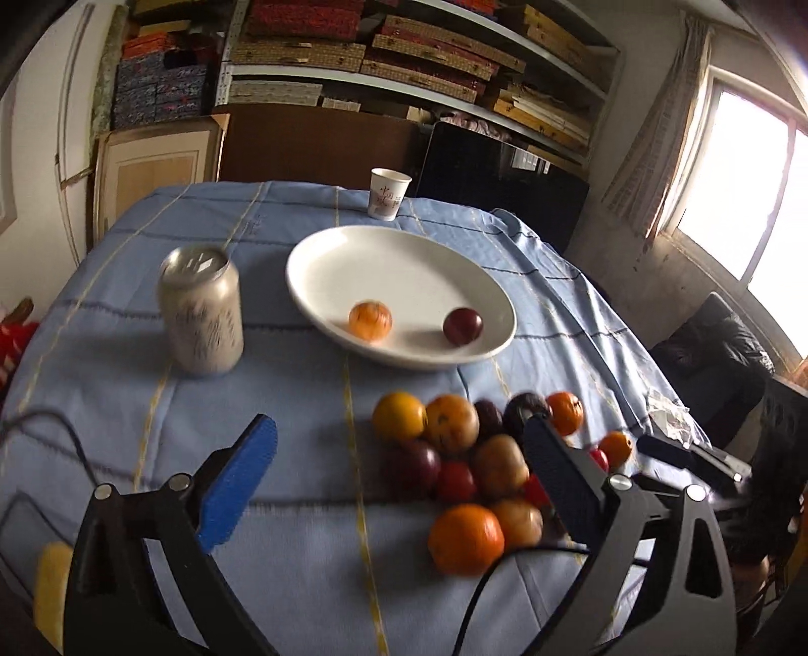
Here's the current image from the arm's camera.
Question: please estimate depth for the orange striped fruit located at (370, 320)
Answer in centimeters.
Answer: 26.4

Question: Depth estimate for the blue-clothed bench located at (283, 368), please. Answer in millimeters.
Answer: 247

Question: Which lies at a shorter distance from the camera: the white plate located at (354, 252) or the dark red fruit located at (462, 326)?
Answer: dark red fruit

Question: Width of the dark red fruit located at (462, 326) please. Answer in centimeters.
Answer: 3.9

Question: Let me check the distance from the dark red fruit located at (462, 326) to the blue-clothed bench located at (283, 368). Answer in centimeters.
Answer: 16.8

